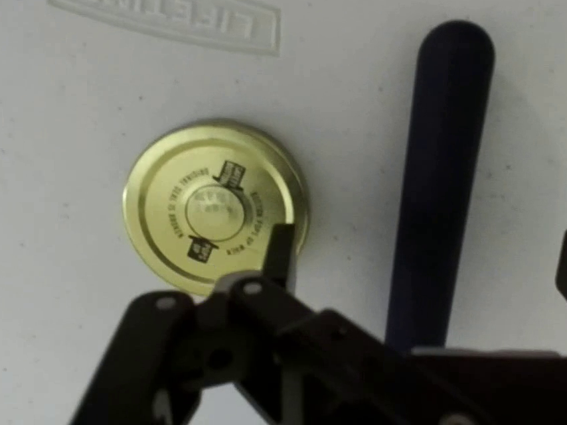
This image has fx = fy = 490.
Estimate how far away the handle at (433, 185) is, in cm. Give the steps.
True size ≈ 2.3 cm
Edges: (402, 181), (471, 191)
Size in pixels = √((471 - 402)² + (191 - 181)²) = 70 px
Distance from the camera = focal length × true size / size in pixels = 490 × 2.3 / 70 = 16.1 cm
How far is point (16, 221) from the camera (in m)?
0.18
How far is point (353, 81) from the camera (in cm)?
17.1
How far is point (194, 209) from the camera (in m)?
0.17
